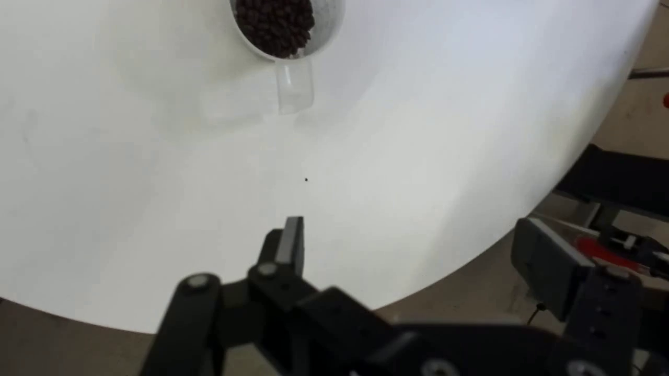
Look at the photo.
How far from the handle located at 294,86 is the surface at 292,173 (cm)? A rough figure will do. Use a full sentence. Measured point to point, the surface at 292,173 and the handle located at 294,86 are 8 centimeters apart.
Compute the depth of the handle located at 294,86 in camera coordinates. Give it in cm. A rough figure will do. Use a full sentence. The handle located at 294,86 appears at a camera distance of 36 centimeters.
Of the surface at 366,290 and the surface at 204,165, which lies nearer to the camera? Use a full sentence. When the surface at 366,290 and the surface at 204,165 are compared by distance to the camera, the closer is the surface at 204,165.
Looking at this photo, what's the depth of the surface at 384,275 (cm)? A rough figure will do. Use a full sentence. From the lens, the surface at 384,275 is about 42 centimeters away.
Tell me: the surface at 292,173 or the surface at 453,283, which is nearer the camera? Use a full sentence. Of the surface at 292,173 and the surface at 453,283, the one in front from the camera's view is the surface at 292,173.
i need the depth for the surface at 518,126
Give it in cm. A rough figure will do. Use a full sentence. The surface at 518,126 appears at a camera distance of 43 centimeters.
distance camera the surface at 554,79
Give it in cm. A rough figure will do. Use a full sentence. Relative to the camera, the surface at 554,79 sits at a depth of 44 centimeters.
